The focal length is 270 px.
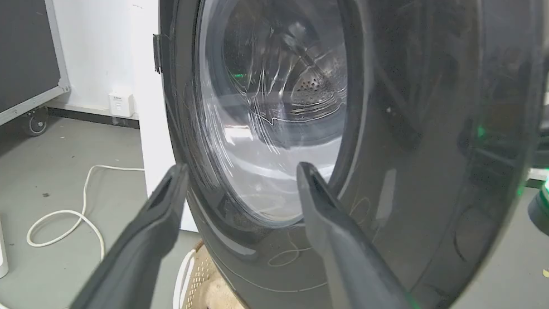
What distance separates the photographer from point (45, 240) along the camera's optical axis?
2.046 feet

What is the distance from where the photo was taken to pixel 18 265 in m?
0.557

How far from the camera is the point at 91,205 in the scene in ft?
2.445

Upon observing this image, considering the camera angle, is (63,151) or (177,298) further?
(63,151)

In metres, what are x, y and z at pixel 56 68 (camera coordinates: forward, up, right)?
(1.012, 0.351, -0.882)

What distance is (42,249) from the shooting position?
1.976ft

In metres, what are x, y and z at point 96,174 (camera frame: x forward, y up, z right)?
(0.867, -0.067, -0.602)

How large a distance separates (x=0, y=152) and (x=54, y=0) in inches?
23.93

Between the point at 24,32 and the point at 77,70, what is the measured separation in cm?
24.1

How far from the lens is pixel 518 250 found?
0.861 m

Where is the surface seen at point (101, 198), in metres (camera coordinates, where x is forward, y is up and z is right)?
(0.774, -0.134, -0.521)

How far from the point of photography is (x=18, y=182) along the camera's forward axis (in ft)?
2.571

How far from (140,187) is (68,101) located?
2.232ft

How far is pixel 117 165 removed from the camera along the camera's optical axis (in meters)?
0.925

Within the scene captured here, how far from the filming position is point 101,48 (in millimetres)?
1017

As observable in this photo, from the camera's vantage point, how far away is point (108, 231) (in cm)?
67.7

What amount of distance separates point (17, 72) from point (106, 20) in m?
0.358

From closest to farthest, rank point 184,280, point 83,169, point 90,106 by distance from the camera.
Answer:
1. point 184,280
2. point 83,169
3. point 90,106

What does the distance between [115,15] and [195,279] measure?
3.234ft

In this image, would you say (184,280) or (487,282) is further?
(487,282)

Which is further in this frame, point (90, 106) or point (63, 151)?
point (90, 106)

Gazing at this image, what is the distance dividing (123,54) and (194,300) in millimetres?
972

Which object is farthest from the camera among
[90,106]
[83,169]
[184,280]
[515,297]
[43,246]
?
[90,106]
